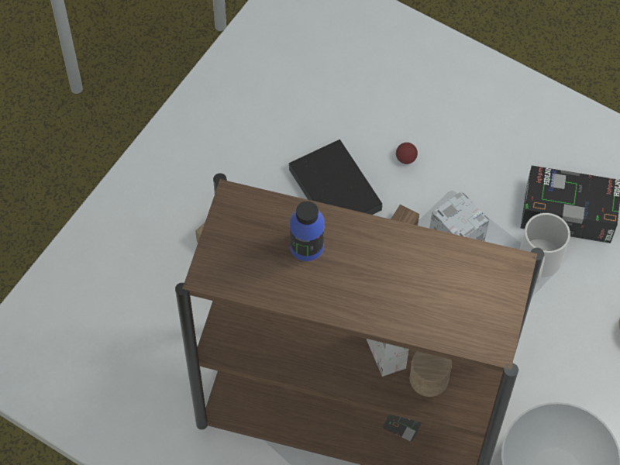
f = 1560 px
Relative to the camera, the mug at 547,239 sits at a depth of 2.7 metres.
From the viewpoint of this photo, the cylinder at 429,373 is 2.3 metres away.
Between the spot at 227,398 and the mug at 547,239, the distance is 0.6 metres.
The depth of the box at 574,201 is 2.7 metres.
